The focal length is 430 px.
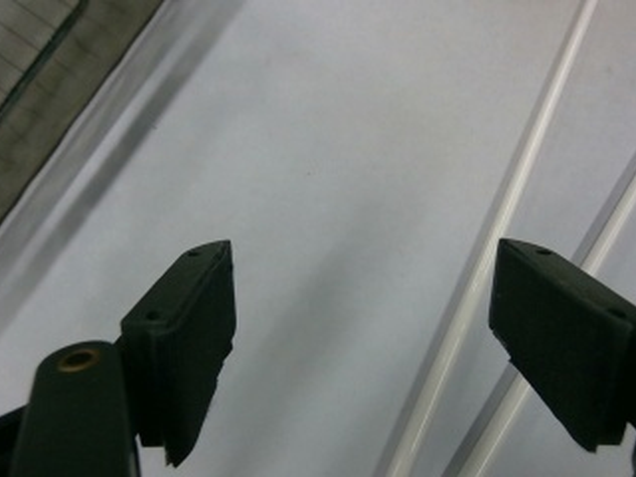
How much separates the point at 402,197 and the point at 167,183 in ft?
0.288

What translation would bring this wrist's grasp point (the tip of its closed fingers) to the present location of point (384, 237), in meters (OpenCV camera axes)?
(0.012, -0.008, 0.044)

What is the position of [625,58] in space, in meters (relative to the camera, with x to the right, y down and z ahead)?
(0.114, -0.067, 0.155)

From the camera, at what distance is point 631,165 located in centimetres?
15.3

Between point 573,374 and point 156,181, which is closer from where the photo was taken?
point 573,374

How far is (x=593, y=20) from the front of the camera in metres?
0.157

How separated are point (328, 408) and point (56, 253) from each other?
0.117 metres

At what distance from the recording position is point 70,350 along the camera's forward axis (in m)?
0.068

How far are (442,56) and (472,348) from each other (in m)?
0.108

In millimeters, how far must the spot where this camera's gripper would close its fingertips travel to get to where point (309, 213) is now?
52

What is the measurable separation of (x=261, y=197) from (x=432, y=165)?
0.064m

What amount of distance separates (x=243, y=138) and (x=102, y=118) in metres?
0.055

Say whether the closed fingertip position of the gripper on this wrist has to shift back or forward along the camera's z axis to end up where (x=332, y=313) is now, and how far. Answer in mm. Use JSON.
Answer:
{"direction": "forward", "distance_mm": 43}

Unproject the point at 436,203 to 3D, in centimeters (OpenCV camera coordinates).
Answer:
(4.3, -1.3, 15.7)

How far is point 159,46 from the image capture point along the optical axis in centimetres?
16.7

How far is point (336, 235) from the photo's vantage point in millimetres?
158

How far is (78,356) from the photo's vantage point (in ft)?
0.220

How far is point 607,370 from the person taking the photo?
0.218 feet

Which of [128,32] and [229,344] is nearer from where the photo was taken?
[229,344]

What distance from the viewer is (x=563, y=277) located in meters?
0.078

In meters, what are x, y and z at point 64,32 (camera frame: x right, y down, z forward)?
(-0.079, -0.064, 0.135)

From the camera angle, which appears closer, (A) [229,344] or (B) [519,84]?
(A) [229,344]

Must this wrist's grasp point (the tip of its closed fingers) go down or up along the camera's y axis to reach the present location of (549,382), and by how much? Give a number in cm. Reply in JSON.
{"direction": "down", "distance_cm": 2.0}

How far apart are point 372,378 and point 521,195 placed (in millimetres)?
86

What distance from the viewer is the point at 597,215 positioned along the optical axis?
15.3 cm
